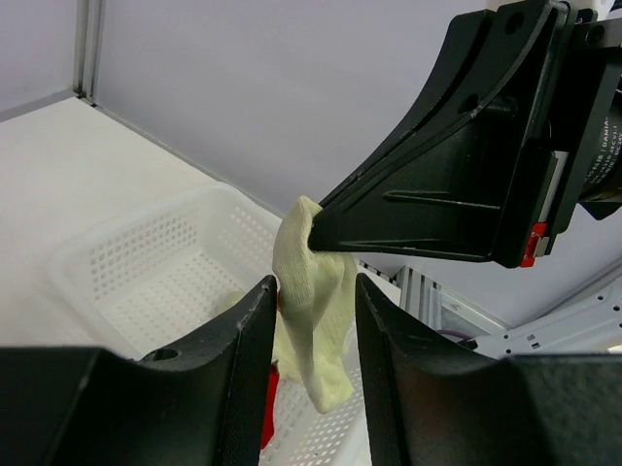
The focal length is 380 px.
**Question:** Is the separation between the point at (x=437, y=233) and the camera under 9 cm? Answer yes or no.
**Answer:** No.

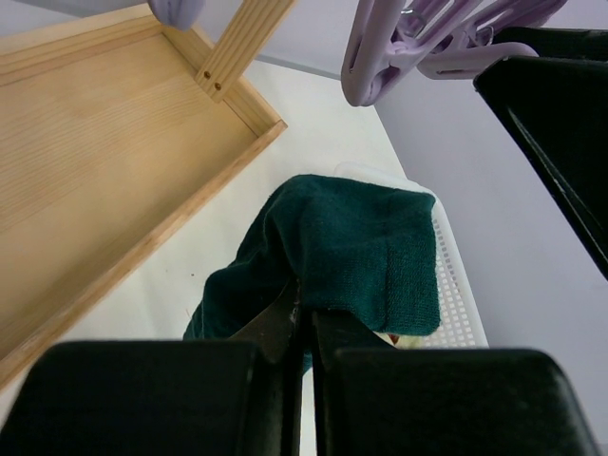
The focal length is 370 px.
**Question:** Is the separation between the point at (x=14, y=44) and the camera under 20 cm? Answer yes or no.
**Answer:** No.

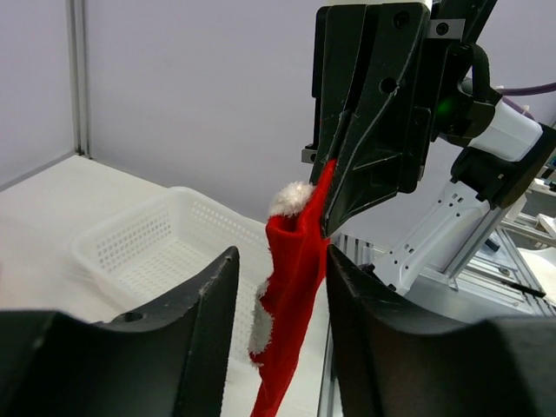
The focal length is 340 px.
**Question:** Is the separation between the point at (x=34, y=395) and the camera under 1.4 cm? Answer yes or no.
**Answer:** No.

